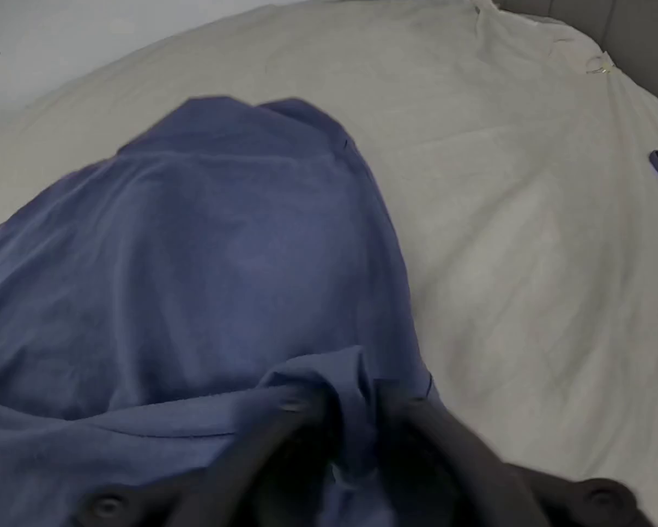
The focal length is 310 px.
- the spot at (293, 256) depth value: 164 mm
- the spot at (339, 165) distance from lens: 193 mm
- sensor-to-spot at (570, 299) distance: 137 mm
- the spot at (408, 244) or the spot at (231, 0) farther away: the spot at (231, 0)
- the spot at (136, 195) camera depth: 171 mm
